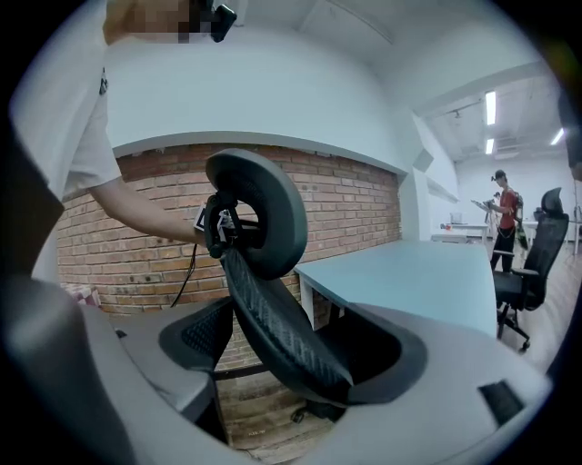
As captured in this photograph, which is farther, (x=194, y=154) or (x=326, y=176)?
(x=326, y=176)

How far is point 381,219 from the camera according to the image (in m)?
1.011

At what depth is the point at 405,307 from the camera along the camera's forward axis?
0.870ft

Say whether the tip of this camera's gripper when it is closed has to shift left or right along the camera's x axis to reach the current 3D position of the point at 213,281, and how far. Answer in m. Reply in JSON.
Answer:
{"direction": "left", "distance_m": 0.363}

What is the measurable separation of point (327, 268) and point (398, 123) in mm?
1557

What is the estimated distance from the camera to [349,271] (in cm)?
57.4

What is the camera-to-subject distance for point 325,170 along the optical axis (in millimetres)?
810

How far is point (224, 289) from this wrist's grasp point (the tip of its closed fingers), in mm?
637

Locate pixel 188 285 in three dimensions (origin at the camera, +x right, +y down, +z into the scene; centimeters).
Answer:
(-48.6, 26.1, 54.5)

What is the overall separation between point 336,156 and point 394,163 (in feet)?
1.831

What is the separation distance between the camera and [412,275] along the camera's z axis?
0.417 meters

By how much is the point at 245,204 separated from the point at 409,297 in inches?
29.30

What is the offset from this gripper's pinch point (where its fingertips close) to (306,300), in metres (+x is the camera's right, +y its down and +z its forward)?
(0.102, 0.330, 0.605)

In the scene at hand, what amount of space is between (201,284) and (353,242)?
3.088ft

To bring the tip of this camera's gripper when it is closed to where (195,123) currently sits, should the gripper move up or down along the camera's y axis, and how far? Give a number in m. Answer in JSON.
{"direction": "up", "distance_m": 0.521}

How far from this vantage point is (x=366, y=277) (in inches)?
19.15

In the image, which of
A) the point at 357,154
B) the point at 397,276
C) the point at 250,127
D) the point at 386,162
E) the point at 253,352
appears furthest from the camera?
the point at 386,162

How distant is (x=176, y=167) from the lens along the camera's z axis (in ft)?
1.687

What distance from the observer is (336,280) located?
50.3cm

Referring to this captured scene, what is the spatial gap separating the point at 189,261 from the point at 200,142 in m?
0.563

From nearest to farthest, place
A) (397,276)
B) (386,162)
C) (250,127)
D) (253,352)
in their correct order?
(397,276), (250,127), (253,352), (386,162)

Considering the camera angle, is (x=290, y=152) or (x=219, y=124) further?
(x=290, y=152)

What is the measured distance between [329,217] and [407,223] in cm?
90.6

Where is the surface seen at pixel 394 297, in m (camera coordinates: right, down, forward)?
(0.307, 0.194, 0.322)

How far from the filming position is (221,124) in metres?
0.467

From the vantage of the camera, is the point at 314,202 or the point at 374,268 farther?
the point at 314,202

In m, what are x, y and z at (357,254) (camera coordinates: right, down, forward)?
(0.437, 0.149, 0.819)
